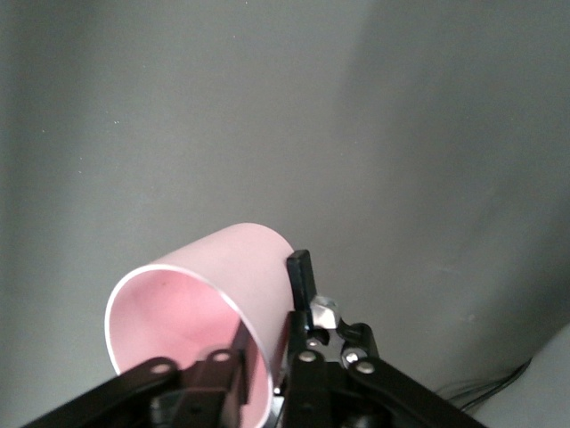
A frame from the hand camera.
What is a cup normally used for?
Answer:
Holding drinks.
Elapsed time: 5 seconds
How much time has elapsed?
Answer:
5 seconds
How far away from the viewer does the spot at pixel (189, 309) sit? Roughly is fine.
Answer:
20cm
How far does the point located at (267, 134) lie from the point of view of this shot? Roughly is fine.
Answer:
51cm
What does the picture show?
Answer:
A black robotic gripper is holding a pink cup tipped on its side above a plain grey surface.
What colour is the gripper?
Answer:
The gripper is black.
How far is the point located at (267, 134) to the spot at pixel (337, 66)? Roughly is fine.
Answer:
14cm
Which is more close to camera, the spot at pixel (355, 47) or the spot at pixel (181, 182)?
Answer:
The spot at pixel (355, 47)
